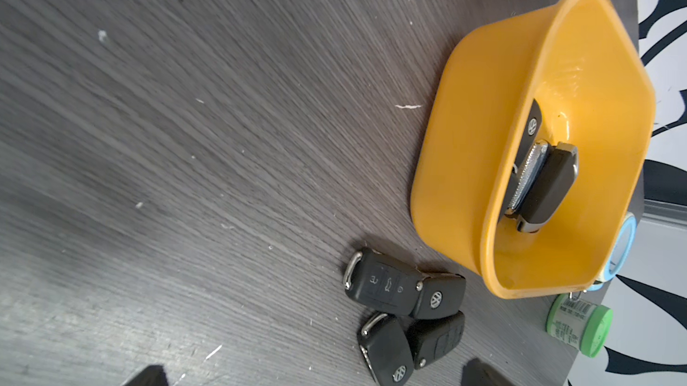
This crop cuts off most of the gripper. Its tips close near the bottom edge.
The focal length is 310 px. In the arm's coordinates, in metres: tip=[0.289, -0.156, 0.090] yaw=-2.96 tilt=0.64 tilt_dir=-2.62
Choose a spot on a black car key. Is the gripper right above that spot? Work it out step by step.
Black car key: at (383, 345)
Where the gripper would land: (222, 280)
Gap right in the image ≈ 0.103 m
Gap up in the image ≈ -0.072 m
Image right, in the arm's axes = (cos(yaw), sin(yaw)) = (cos(-2.96), sin(-2.96)) = (-0.984, -0.181)
Image up, in the arm's axes = (-sin(yaw), cos(yaw)) = (0.181, -0.984)
Move = gap right × image right + gap up × image up = 0.103 × (-0.984, -0.181) + (-0.072) × (0.181, -0.984) = (-0.114, 0.052) m
Goal = tip + move = (0.289, -0.156) + (-0.114, 0.052) = (0.175, -0.104) m
Length of the move = √((-0.114)² + 0.052²) = 0.125 m
Lined up (within 0.02 m)? 0.125 ≥ 0.02, so no
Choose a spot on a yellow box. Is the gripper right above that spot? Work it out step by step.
Yellow box: at (533, 61)
Where the gripper would land: (222, 280)
Gap right in the image ≈ 0.135 m
Gap up in the image ≈ 0.096 m
Image right, in the arm's axes = (cos(yaw), sin(yaw)) = (cos(-2.96), sin(-2.96)) = (-0.984, -0.181)
Image up, in the arm's axes = (-sin(yaw), cos(yaw)) = (0.181, -0.984)
Move = gap right × image right + gap up × image up = 0.135 × (-0.984, -0.181) + 0.096 × (0.181, -0.984) = (-0.115, -0.119) m
Goal = tip + move = (0.289, -0.156) + (-0.115, -0.119) = (0.174, -0.275) m
Length of the move = √((-0.115)² + (-0.119)²) = 0.165 m
Lined up (within 0.02 m)? 0.165 ≥ 0.02, so no
